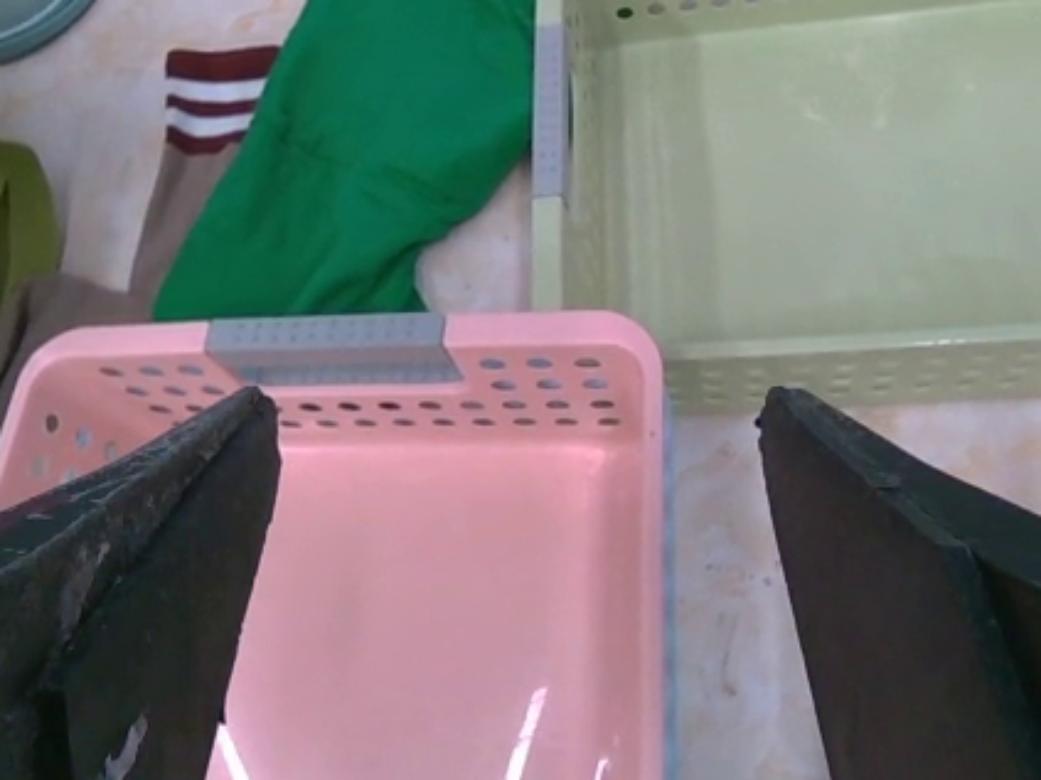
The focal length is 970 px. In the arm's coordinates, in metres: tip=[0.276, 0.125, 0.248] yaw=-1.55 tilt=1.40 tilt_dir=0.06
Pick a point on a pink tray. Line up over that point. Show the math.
Pink tray: pixel (446, 697)
Spot straight below the gripper: (669, 651)
Error right in the picture: about -0.073 m
Error up in the picture: about -0.016 m
Picture right, in the arm's axes = (cos(yaw), sin(yaw)) = (cos(-1.55), sin(-1.55)) = (0.021, -1.000)
Picture up, in the arm's axes = (-sin(yaw), cos(yaw)) = (1.000, 0.021)
Move = error right * picture right + error up * picture up = -0.073 * (0.021, -1.000) + (-0.016) * (1.000, 0.021) = (-0.018, 0.073) m
New position = tip + move = (0.276, 0.125) + (-0.018, 0.073) = (0.258, 0.198) m
Distance to move = sqrt((-0.018)^2 + 0.073^2) = 0.075 m
Lined up already (within 0.02 m)? 0.075 >= 0.02, so no
